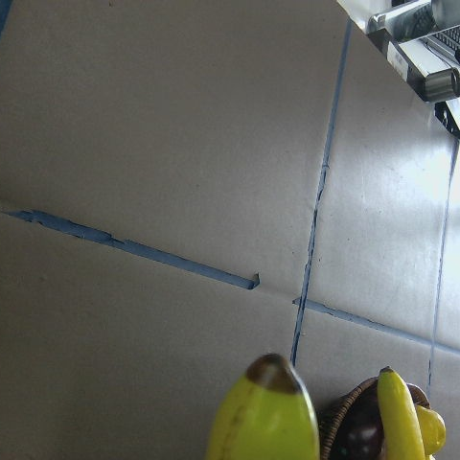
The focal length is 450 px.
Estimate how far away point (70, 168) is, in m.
0.337
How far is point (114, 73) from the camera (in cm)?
36.3
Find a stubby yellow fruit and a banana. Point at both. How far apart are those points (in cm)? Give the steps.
Stubby yellow fruit: at (431, 422), depth: about 59.3 cm
Banana: at (399, 419), depth: about 51.4 cm
Gap in the image plane: about 8.7 cm
Depth gap = 59.3 - 51.4 = 7.9 cm
Total distance = sqrt(gap in the image plane^2 + depth gap^2) = sqrt(8.7^2 + 7.9^2) = 11.8 cm
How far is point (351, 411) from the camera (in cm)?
54.1
